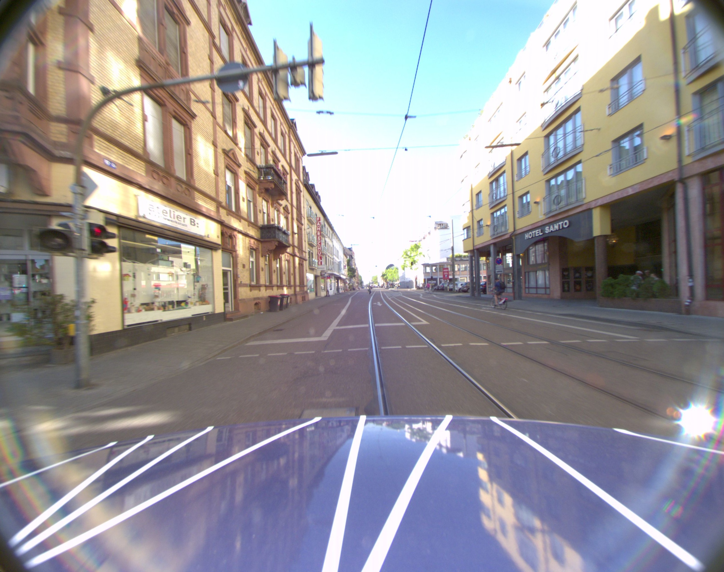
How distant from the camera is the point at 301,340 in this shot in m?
8.69

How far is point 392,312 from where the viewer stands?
15.3m

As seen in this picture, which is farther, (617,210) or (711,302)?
(617,210)

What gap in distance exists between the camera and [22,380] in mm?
4899

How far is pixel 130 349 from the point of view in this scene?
6.83 metres

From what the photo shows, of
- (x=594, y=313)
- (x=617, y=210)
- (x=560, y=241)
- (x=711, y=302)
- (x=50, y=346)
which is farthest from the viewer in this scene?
(x=560, y=241)

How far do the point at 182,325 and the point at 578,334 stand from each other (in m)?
12.8

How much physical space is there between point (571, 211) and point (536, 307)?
5490 millimetres

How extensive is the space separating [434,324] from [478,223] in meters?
19.1

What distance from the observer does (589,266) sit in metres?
18.5

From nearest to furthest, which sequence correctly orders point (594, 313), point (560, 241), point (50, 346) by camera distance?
1. point (50, 346)
2. point (594, 313)
3. point (560, 241)

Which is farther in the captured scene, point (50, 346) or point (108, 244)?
point (50, 346)

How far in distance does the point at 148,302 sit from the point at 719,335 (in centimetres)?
1673

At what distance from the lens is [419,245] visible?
7706 cm

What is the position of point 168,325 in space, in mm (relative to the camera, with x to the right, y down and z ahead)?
(-6275, 1182, 8193)

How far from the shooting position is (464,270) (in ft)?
200

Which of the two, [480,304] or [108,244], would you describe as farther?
[480,304]

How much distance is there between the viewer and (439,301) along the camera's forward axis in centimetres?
2263

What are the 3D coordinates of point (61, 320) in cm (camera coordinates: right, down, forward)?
(-668, 70, 561)

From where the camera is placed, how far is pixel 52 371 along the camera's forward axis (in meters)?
5.26

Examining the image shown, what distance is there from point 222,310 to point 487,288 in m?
29.0

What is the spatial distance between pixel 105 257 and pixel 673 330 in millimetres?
14321

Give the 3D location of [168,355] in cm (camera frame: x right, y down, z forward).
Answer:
(-521, 178, 678)
